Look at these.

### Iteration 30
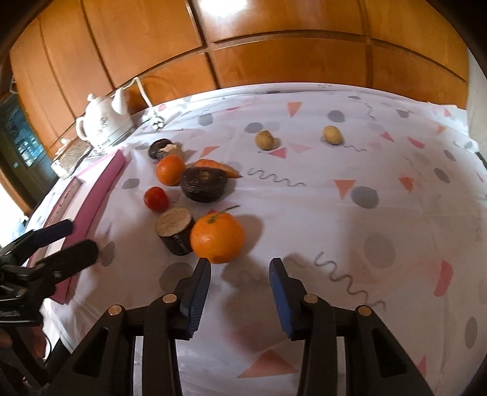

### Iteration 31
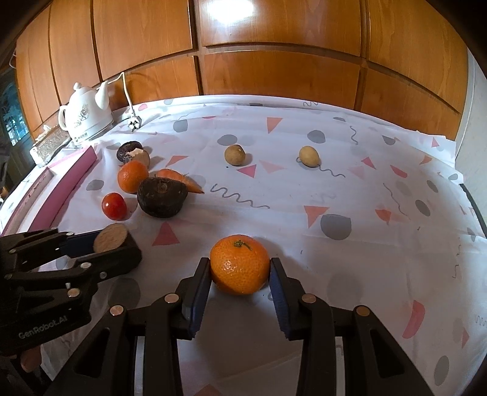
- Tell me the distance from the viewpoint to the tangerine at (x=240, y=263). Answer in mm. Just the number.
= 104
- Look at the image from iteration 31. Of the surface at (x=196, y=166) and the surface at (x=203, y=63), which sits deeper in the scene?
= surface at (x=203, y=63)
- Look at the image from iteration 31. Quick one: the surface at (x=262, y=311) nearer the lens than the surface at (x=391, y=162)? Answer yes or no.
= yes
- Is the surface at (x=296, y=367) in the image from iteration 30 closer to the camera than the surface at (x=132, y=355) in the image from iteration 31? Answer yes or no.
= no
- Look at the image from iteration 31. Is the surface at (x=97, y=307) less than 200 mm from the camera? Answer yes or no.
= yes
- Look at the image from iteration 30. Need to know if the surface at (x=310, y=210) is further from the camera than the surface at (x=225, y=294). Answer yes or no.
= yes
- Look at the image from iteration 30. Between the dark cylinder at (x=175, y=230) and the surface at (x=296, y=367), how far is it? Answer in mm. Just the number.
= 132
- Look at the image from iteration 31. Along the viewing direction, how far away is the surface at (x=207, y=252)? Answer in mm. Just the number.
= 143
